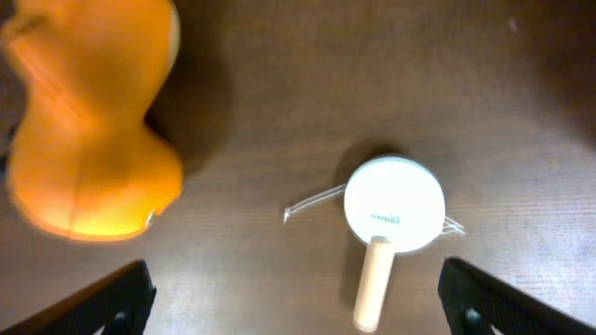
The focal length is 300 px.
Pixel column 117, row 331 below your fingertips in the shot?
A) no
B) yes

B)

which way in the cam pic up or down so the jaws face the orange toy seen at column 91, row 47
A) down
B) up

B)

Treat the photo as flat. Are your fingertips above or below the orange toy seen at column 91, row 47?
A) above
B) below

B)

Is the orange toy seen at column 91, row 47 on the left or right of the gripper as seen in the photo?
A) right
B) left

B)

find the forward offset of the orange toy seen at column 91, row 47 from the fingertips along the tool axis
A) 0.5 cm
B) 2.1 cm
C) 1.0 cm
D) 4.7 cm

D)

